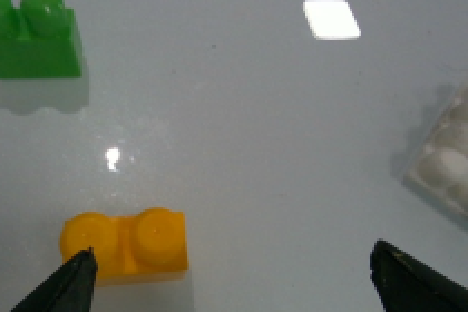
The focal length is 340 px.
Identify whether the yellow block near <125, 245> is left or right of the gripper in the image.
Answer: left
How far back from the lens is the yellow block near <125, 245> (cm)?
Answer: 16.8 centimeters
